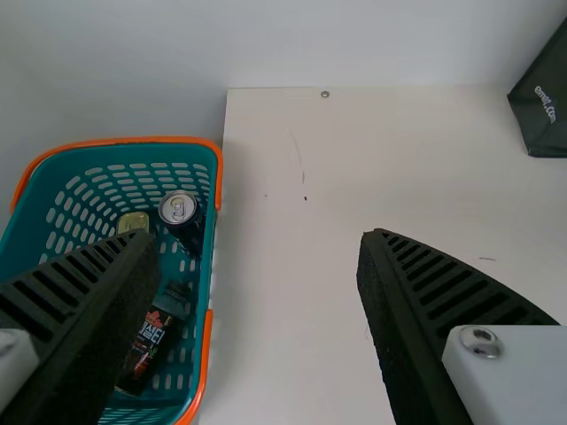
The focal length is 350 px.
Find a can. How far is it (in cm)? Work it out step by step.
Pixel: (180, 210)
Endpoints: (171, 234), (201, 214)
Size in pixels = √((201 - 171)² + (234 - 214)²) = 36 px
Physical size ≈ 5.4 cm
Depth = focal length · physical size / size in pixels = 350 · 5.4 / 36 = 52.5 cm
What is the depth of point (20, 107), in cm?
55.2
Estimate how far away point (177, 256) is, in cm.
61.3
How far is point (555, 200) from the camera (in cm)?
49.0
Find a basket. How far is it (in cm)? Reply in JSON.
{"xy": [73, 194], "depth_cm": 53.0}
